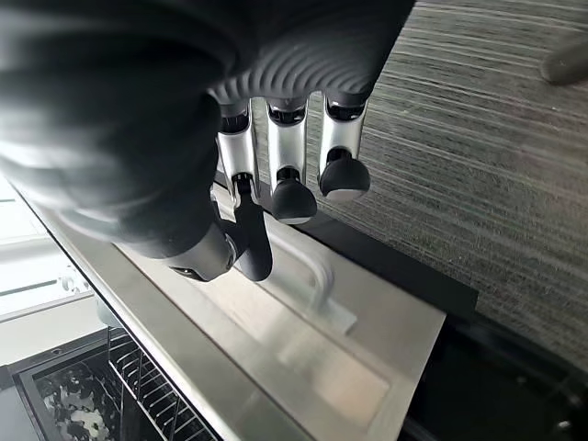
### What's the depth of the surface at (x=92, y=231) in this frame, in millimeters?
It's 61 millimeters away.

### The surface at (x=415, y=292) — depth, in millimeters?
I'd estimate 248 millimeters.

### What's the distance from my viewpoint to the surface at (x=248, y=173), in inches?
6.0 inches, roughly.

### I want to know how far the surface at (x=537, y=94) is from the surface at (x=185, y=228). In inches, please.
Approximately 27.4 inches.

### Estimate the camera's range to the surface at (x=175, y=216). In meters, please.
About 0.066 meters.

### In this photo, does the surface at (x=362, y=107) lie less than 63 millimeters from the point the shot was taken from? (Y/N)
N

